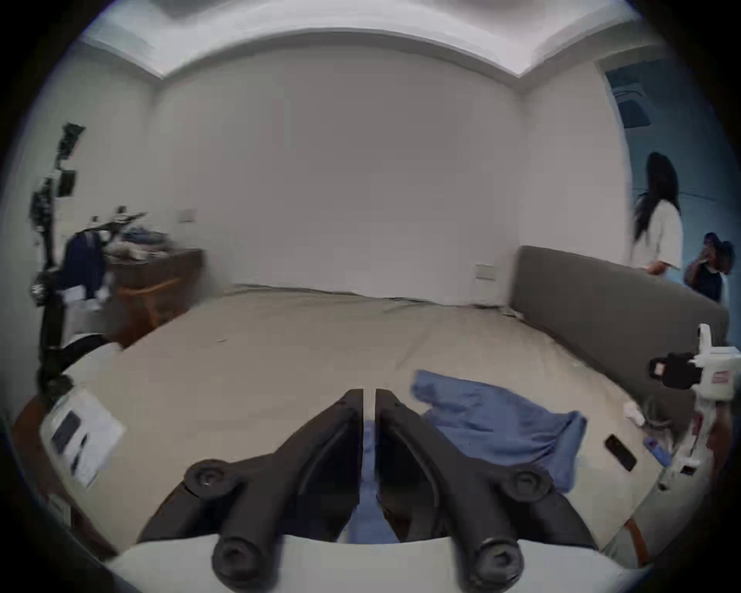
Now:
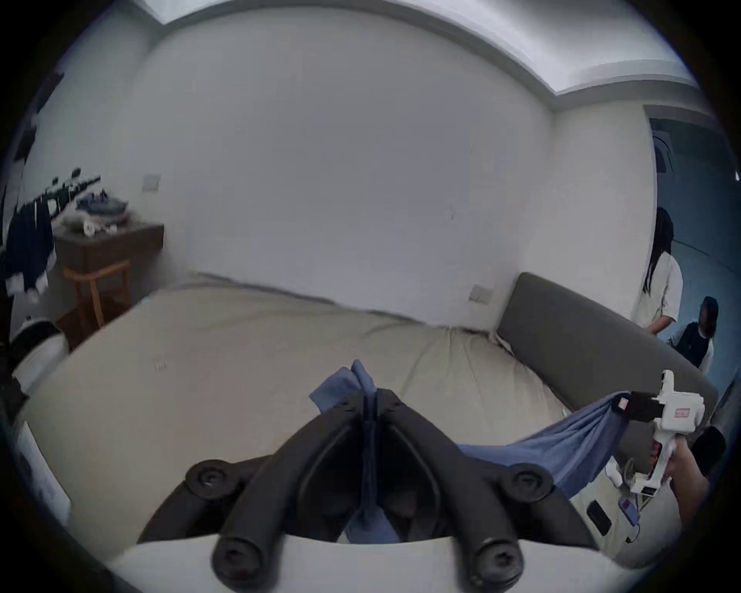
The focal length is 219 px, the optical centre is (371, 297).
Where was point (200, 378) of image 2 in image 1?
[253, 346]
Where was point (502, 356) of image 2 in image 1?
[514, 325]
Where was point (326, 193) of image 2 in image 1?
[337, 205]
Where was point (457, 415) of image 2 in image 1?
[463, 362]
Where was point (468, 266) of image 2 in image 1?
[469, 248]
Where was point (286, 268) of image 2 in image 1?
[313, 270]
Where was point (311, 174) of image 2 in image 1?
[323, 191]
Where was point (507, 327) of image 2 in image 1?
[517, 299]
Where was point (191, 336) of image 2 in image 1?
[241, 323]
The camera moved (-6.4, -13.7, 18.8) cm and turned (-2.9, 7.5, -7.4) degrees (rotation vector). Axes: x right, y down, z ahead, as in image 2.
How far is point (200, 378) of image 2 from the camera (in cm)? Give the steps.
In image 1: (253, 346)
Lens distortion: too large to triangulate
Estimated depth ≈ 43.6 cm
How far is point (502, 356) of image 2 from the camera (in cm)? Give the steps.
In image 1: (514, 325)
Lens distortion: too large to triangulate
Estimated depth ≈ 108.8 cm
